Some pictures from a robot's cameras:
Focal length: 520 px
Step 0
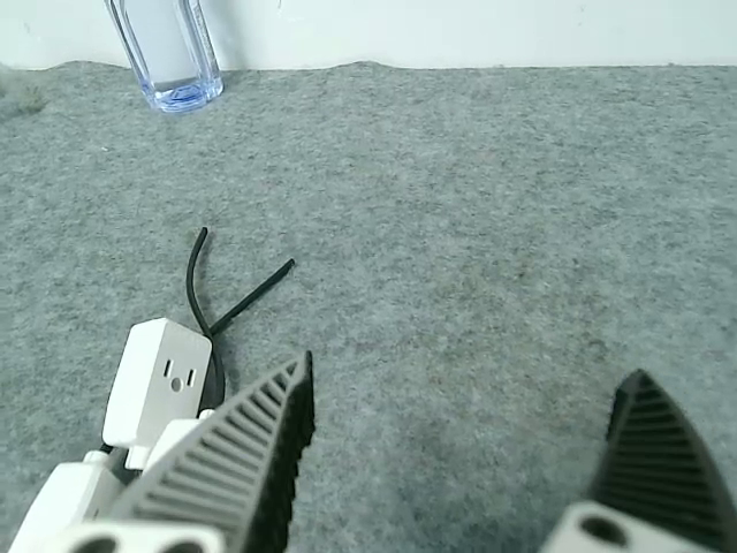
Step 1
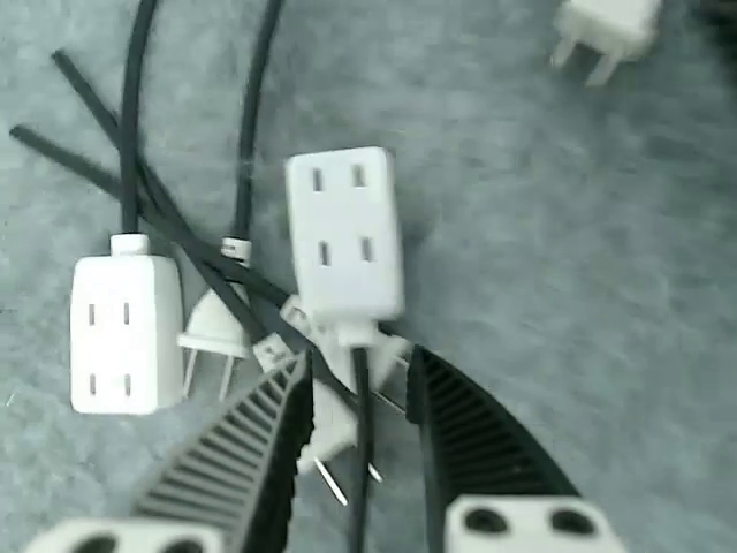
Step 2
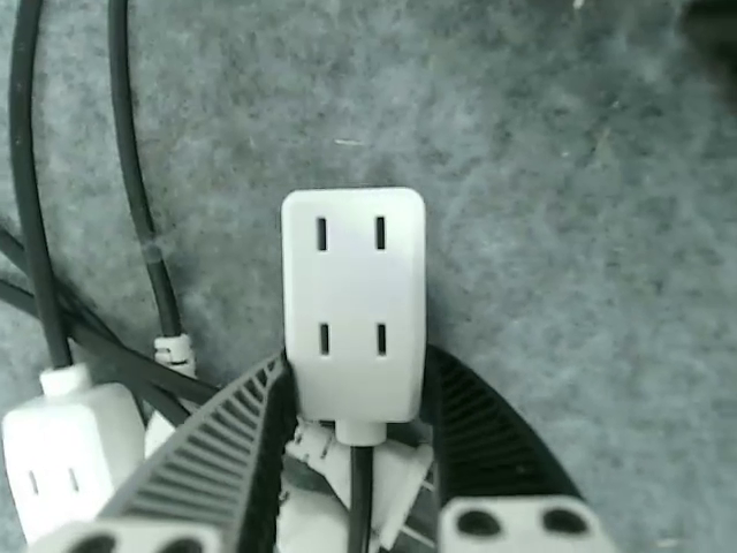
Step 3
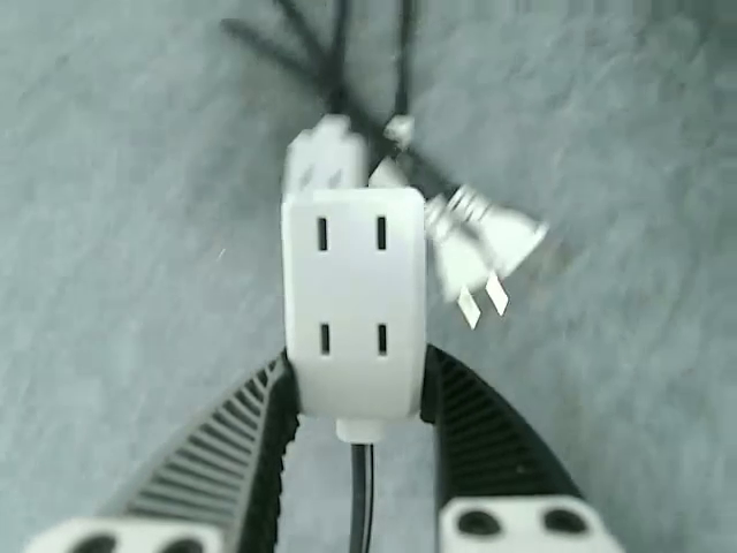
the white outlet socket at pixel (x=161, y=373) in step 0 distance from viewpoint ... 206 mm
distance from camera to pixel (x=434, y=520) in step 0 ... 190 mm
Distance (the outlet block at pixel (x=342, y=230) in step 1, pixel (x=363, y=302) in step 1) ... 22 mm
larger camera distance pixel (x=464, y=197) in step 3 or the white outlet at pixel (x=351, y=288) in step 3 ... pixel (x=464, y=197) in step 3
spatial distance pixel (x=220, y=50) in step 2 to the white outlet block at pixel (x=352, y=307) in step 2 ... 74 mm
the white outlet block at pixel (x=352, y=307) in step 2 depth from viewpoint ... 107 mm
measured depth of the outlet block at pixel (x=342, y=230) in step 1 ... 152 mm
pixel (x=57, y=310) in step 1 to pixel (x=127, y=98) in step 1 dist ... 82 mm
